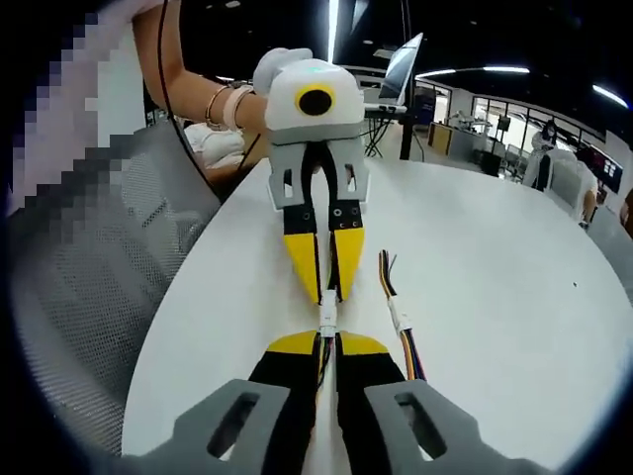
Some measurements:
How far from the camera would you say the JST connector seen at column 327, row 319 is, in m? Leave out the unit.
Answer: 0.132
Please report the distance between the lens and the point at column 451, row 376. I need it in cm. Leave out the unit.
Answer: 10.9
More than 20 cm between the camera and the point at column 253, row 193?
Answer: Yes.
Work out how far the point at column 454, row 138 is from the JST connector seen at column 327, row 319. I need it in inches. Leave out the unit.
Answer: 181.4
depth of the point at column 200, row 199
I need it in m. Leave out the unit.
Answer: 0.274
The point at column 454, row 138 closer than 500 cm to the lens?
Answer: Yes.
